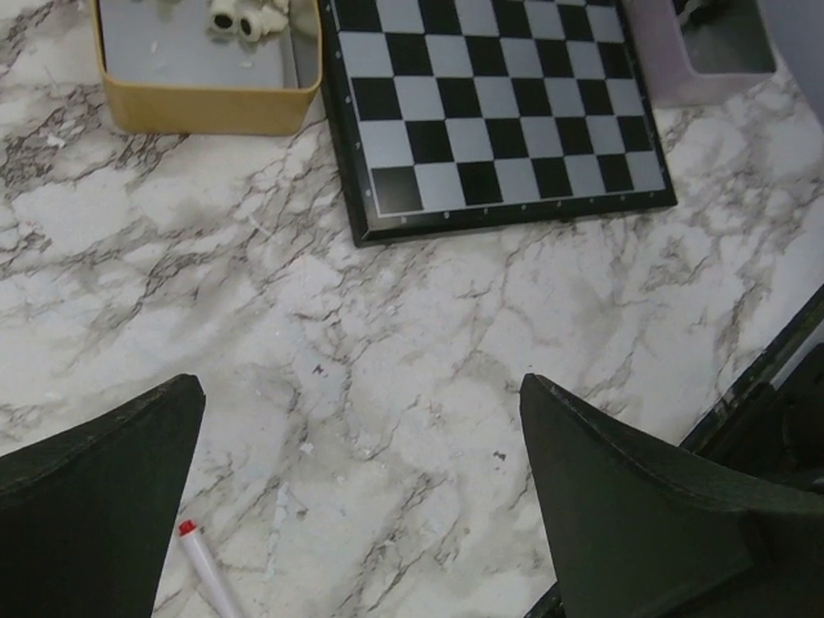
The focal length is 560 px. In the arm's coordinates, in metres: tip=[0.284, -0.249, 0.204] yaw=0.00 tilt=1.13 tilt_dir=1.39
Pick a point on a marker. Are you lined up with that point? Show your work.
Marker: at (197, 550)
Where the gripper would land if lowered straight down: (252, 416)
Error right in the picture ≈ -0.026 m
Error up in the picture ≈ -0.070 m
Picture right, in the arm's axes = (cos(yaw), sin(yaw)) = (cos(0.00), sin(0.00)) = (1.000, 0.000)
Picture up, in the arm's axes = (-sin(yaw), cos(yaw)) = (0.000, 1.000)
Move = error right · picture right + error up · picture up = -0.026 · (1.000, 0.000) + (-0.070) · (0.000, 1.000) = (-0.026, -0.070) m
New position = tip + move = (0.284, -0.249) + (-0.026, -0.070) = (0.258, -0.319) m
Length of the move = √((-0.026)² + (-0.070)²) = 0.075 m
Lined up (within 0.02 m)? 0.075 ≥ 0.02, so no
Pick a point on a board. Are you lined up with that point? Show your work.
Board: at (492, 119)
Where the gripper would land if lowered straight down: (252, 416)
Error right in the picture ≈ 0.155 m
Error up in the picture ≈ 0.211 m
Picture right, in the arm's axes = (cos(yaw), sin(yaw)) = (cos(0.00), sin(0.00)) = (1.000, 0.000)
Picture up, in the arm's axes = (-sin(yaw), cos(yaw)) = (0.000, 1.000)
Move = error right · picture right + error up · picture up = 0.155 · (1.000, 0.000) + 0.211 · (0.000, 1.000) = (0.155, 0.211) m
New position = tip + move = (0.284, -0.249) + (0.155, 0.211) = (0.439, -0.038) m
Length of the move = √(0.155² + 0.211²) = 0.262 m
Lined up (within 0.02 m)? 0.262 ≥ 0.02, so no
